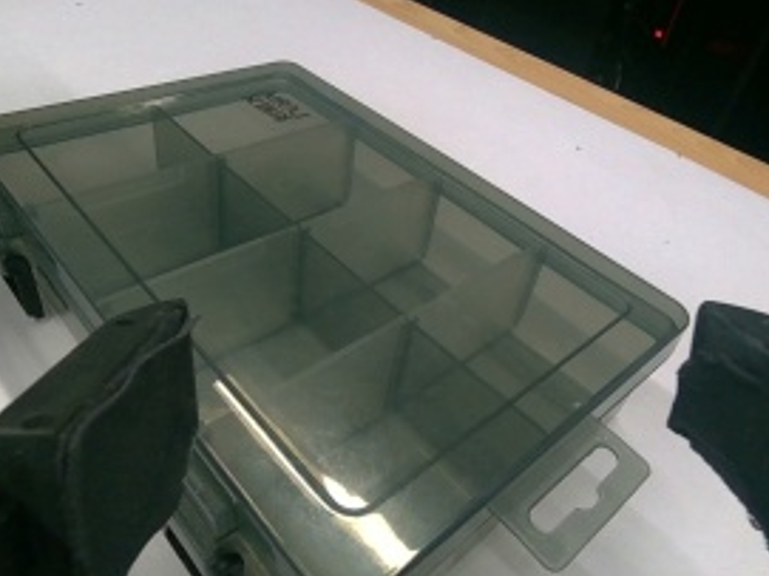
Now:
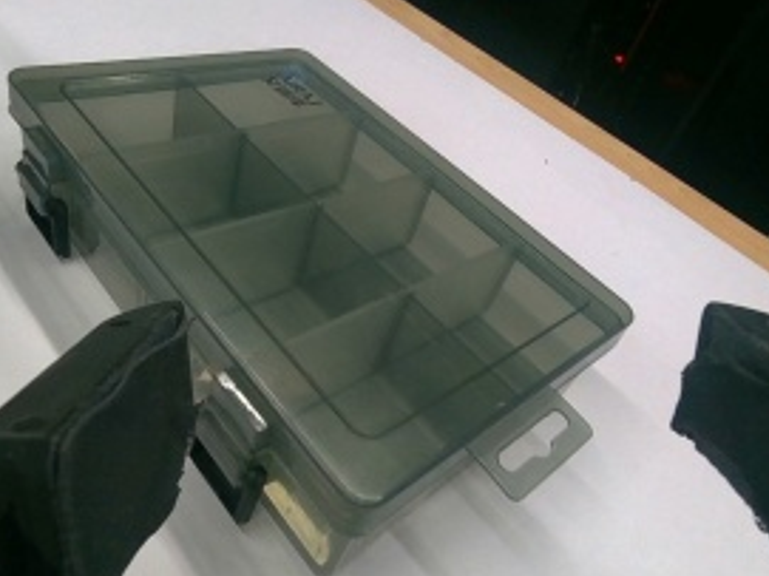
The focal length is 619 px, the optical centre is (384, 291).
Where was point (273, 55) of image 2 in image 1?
[256, 71]
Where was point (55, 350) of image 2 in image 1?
hidden
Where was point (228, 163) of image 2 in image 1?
[209, 193]
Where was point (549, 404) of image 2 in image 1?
[592, 438]
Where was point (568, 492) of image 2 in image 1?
[632, 538]
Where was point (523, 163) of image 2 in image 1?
[552, 153]
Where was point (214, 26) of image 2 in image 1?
[210, 54]
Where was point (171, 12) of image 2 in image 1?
[166, 46]
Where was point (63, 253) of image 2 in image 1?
[36, 313]
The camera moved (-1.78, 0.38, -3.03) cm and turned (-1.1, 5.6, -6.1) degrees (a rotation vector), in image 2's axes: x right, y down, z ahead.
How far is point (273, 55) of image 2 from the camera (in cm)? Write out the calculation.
In image 1: (256, 71)
Lens distortion: small
Without the rotation = (256, 71) rotated by (1.1, -5.6, 6.1) degrees = (216, 36)
Parallax in x = 216 - 273 = -57 px
Pixels from centre = 216 - 384 = -168 px
Depth = (focal length · move right - pixels from centre · move ahead) / parallax = (619 · (-1.78) - (-168) · (-3.03)) / (-57) = (-1101.82 - 509.04) / (-57) = -1610.86 / (-57) = 28.3 cm
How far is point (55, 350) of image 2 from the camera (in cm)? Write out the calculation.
In image 1: hidden, so can't triangulate
Depth ≈ 19.4 cm
